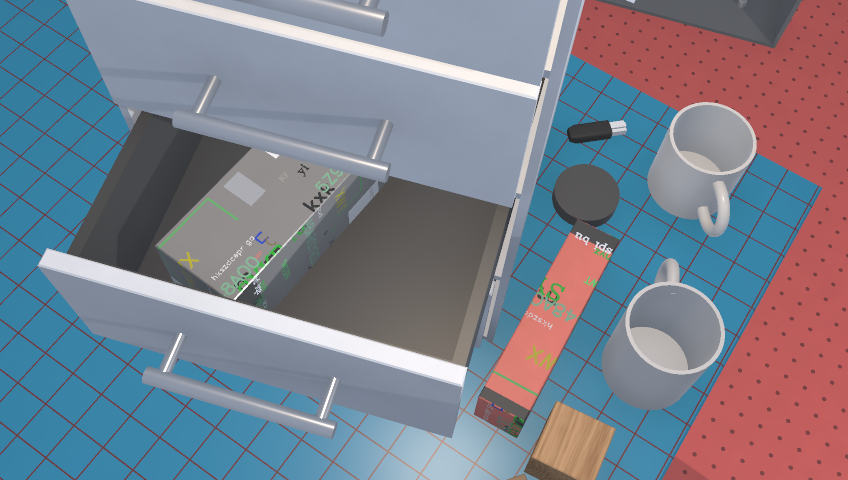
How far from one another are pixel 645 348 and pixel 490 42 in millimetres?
418

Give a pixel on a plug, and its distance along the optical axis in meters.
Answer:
(595, 131), 0.849 meters

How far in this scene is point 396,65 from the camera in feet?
1.48

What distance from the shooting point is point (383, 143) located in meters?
0.49

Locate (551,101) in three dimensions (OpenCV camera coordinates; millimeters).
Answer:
(65, -70, 460)

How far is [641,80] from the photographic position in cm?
196.9

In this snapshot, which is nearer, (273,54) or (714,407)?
(273,54)

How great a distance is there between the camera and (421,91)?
1.523ft

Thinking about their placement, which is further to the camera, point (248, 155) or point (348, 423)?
point (348, 423)

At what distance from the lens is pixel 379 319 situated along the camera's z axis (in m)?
0.63

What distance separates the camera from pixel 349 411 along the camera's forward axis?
0.73m

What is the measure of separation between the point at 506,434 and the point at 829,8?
1.74 metres

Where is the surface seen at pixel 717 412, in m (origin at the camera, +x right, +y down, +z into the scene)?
(0.529, 0.311, 1.634)

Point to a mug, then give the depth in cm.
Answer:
(706, 148), 83.8 cm

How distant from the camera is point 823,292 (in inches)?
68.82

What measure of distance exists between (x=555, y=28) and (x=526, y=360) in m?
0.32

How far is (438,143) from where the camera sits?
0.50 meters

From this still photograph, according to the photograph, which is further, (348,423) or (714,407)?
(714,407)

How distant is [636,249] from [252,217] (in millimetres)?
370
